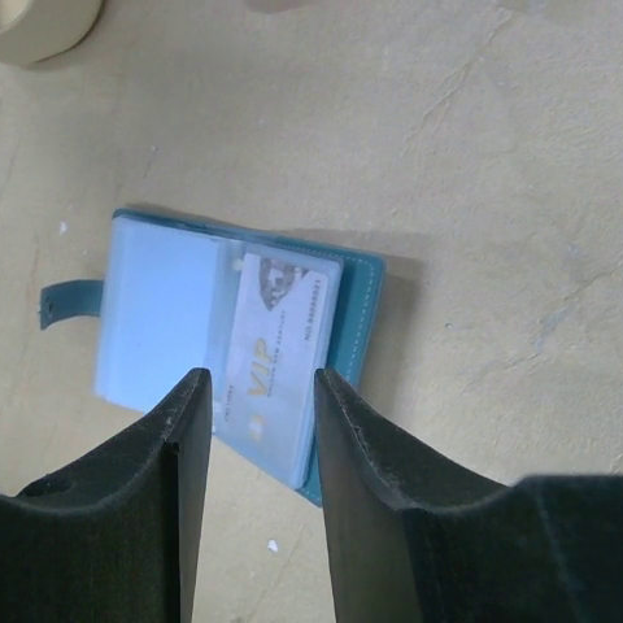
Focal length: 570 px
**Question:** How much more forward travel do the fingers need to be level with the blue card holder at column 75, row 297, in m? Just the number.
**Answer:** 0.112

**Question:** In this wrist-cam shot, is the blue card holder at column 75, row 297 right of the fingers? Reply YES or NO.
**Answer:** NO

